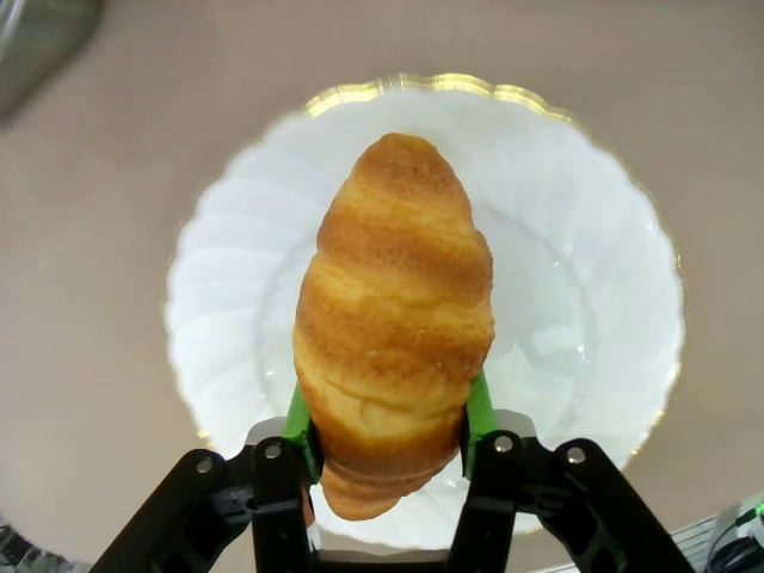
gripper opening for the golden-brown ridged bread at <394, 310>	53 millimetres
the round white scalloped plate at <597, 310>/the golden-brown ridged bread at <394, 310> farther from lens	the round white scalloped plate
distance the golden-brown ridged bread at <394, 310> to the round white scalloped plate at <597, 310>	77 millimetres
